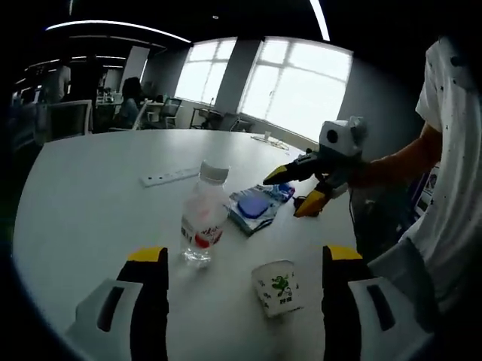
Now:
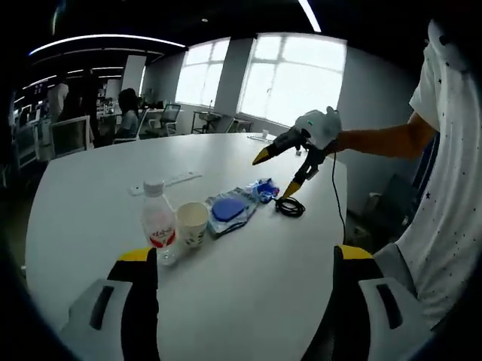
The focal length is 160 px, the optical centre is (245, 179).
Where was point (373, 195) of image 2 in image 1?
[368, 202]
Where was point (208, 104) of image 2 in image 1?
[209, 102]
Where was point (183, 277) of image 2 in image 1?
[223, 280]
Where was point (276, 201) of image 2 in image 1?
[295, 200]
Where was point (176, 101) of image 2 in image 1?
[176, 96]
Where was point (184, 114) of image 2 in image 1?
[183, 110]
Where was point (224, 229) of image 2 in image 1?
[256, 226]
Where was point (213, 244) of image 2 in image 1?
[246, 241]
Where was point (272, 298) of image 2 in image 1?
[311, 292]
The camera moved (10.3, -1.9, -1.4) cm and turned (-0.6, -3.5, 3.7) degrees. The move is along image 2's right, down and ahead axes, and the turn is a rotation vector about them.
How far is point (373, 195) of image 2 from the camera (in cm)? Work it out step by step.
Same point in image 1: (368, 202)
Lens distortion: too large to triangulate
Depth by eye ≈ 139.3 cm
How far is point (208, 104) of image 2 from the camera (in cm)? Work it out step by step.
Same point in image 1: (209, 102)
Lens distortion: too large to triangulate
Depth by eye ≈ 328.5 cm
